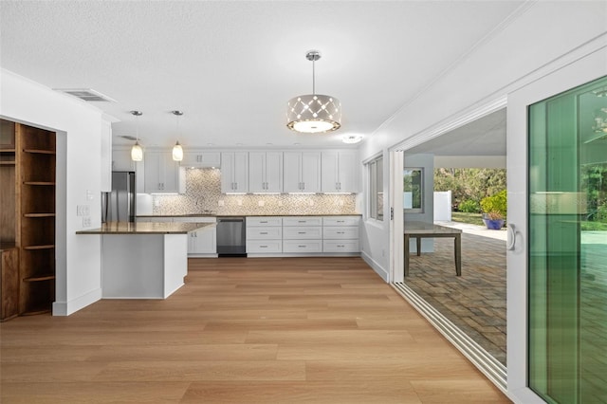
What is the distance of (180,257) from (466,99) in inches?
160

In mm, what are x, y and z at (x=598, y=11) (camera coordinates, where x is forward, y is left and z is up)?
(1450, -1298, 835)

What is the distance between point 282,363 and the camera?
8.20 feet

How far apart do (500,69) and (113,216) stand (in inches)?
269

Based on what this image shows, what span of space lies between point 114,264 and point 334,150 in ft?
15.5

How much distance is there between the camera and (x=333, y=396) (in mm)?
2082

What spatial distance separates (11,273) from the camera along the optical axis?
3449 mm

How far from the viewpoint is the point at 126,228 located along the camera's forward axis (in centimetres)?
425

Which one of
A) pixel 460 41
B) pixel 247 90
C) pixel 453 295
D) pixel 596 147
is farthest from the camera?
pixel 453 295

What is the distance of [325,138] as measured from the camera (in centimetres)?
620

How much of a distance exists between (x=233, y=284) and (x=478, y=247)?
6.30m

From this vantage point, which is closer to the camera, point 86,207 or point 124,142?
point 86,207

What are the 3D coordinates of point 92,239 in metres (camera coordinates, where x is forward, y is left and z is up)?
(4.02, 2.57, -0.46)

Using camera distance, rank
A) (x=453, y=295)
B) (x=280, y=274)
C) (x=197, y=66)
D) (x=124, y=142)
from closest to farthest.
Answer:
(x=197, y=66), (x=453, y=295), (x=280, y=274), (x=124, y=142)

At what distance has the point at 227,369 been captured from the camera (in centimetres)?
242

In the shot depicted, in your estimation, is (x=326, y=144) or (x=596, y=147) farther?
(x=326, y=144)

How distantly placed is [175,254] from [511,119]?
4140mm

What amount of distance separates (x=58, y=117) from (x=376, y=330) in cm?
393

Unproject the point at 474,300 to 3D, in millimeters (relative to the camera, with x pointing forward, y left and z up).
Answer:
(3988, -2068, -1186)

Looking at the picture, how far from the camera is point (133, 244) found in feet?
13.8

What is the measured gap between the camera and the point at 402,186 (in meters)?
4.73

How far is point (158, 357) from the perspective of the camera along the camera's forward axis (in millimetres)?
2607

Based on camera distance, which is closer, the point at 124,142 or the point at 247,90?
the point at 247,90
